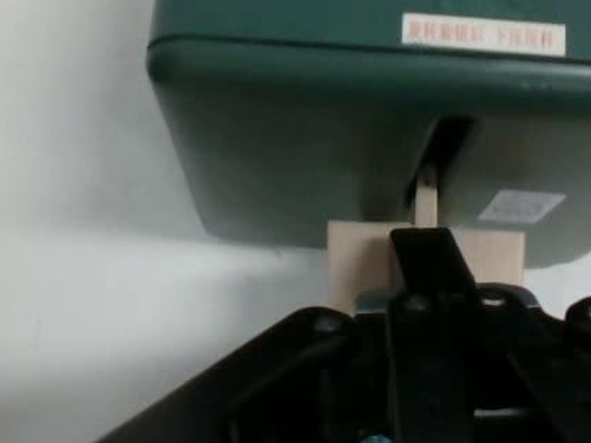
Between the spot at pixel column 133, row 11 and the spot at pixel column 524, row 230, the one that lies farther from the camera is the spot at pixel column 133, row 11.
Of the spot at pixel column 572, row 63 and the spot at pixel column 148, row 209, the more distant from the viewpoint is the spot at pixel column 148, row 209.
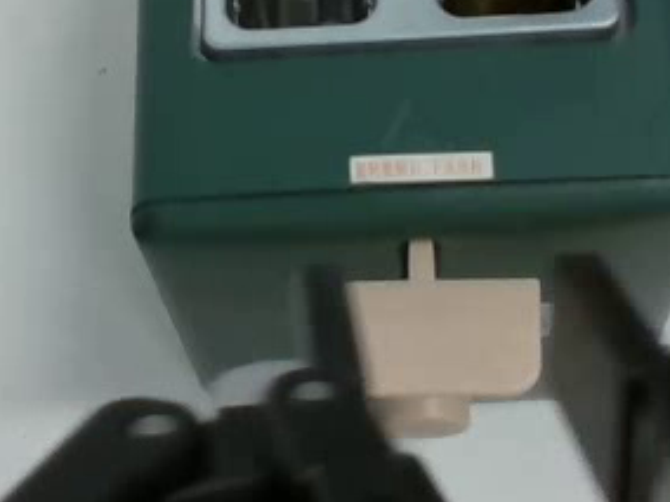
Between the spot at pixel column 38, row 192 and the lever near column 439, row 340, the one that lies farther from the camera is the spot at pixel column 38, row 192.
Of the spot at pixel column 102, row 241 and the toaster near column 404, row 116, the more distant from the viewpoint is the spot at pixel column 102, row 241.
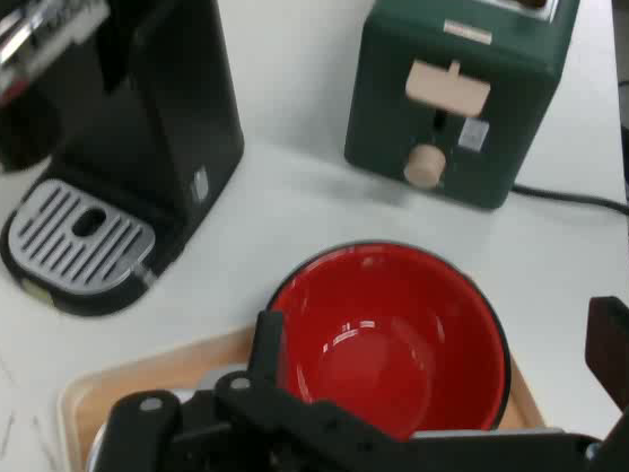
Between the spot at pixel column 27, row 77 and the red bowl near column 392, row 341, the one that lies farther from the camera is the red bowl near column 392, row 341.
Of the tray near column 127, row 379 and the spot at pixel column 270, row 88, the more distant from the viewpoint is the spot at pixel column 270, row 88.
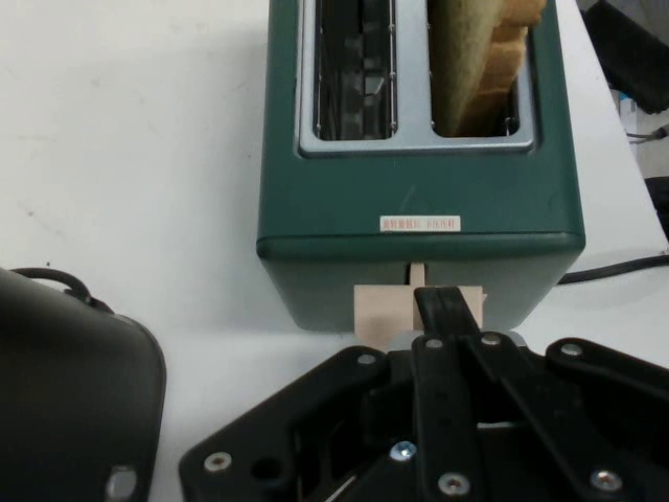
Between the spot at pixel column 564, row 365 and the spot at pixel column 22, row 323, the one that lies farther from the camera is the spot at pixel column 22, row 323.
